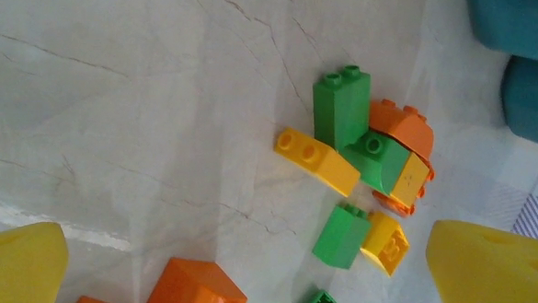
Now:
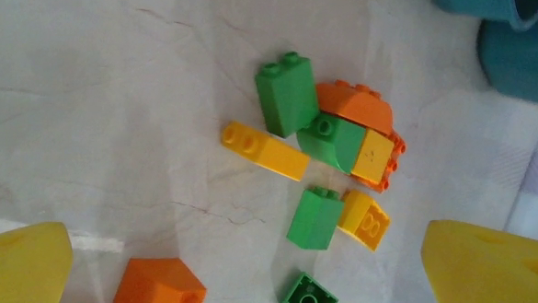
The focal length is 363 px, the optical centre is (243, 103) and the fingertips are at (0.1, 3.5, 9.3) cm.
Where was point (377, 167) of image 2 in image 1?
[411, 191]
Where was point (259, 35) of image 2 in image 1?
[325, 44]
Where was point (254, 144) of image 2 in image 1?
[315, 154]
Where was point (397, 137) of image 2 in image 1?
[430, 164]
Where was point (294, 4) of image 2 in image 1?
[360, 17]
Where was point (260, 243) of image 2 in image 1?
[288, 255]
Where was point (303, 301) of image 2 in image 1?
out of view
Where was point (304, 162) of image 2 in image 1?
[355, 178]
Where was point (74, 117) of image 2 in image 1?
[147, 103]
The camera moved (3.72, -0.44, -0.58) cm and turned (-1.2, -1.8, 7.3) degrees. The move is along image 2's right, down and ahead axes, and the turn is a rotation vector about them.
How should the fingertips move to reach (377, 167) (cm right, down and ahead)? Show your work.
Same point in image 1: (411, 191)
Lens distortion: small
Corrected for the turn = (411, 191) rotated by (1.2, 1.8, -7.3) degrees = (434, 161)
Disparity in x = 434 - 377 = 57 px
Pixels from centre = 434 - 243 = 191 px
Depth = (focal length · move right - pixels from centre · move ahead) / disparity = (363 · 3.72 - 191 · (-0.58)) / 57 = (1350.36 - (-110.78)) / 57 = 1461.14 / 57 = 25.6 cm
Right of the camera ≈ 9.6 cm
Down from the camera ≈ 4.5 cm
From the fingertips = (right, down, depth) - fingertips = (9.6, 4.5, 25.6) - (0.1, 3.5, 9.3) = (9.5, 1.0, 16.3) cm
Is that point where the fingertips would close? no
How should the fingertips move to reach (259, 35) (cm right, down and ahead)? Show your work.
Same point in image 1: (325, 44)
Lens distortion: small
Corrected for the turn = (325, 44) rotated by (1.2, 1.8, -7.3) degrees = (329, 25)
Disparity in x = 329 - 259 = 70 px
Pixels from centre = 329 - 243 = 86 px
Depth = (focal length · move right - pixels from centre · move ahead) / disparity = (363 · 3.72 - 86 · (-0.58)) / 70 = (1350.36 - (-49.88)) / 70 = 1400.24 / 70 = 20.0 cm
Right of the camera = (x - centre x) · depth / focal length = (259 - 243) · 20.0 / 363 = 0.9 cm
Down from the camera = (y - centre y) · depth / focal length = (35 - 103) · 20.0 / 363 = -3.7 cm
From the fingertips = (right, down, depth) - fingertips = (0.9, -3.7, 20.0) - (0.1, 3.5, 9.3) = (0.8, -7.2, 10.7) cm
Is that point where the fingertips would close? no
